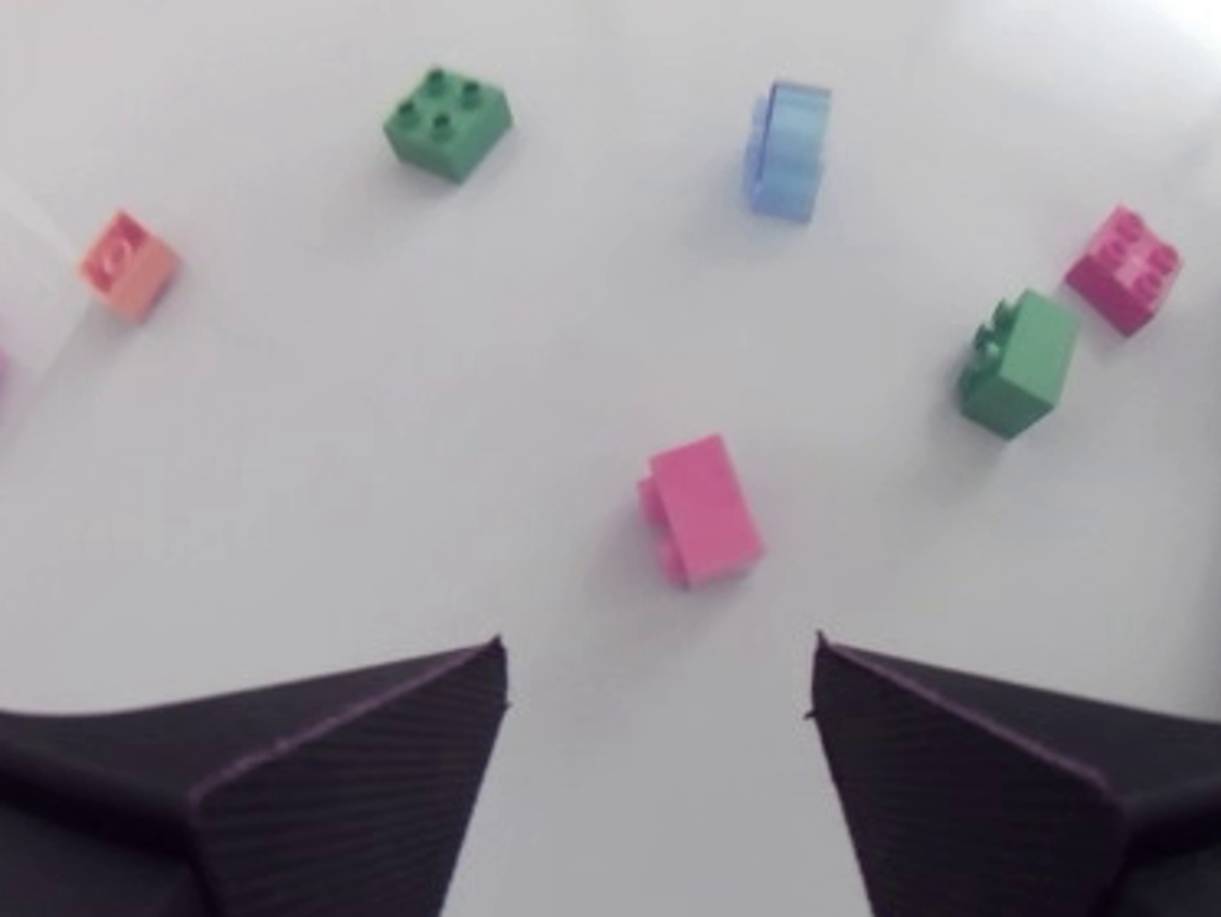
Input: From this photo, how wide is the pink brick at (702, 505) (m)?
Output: 0.023
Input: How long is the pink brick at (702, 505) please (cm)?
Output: 3.4
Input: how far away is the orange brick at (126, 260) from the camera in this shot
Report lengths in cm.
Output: 21.4
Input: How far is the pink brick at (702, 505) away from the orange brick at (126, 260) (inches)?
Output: 8.9
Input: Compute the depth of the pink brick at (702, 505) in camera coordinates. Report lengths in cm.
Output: 17.6
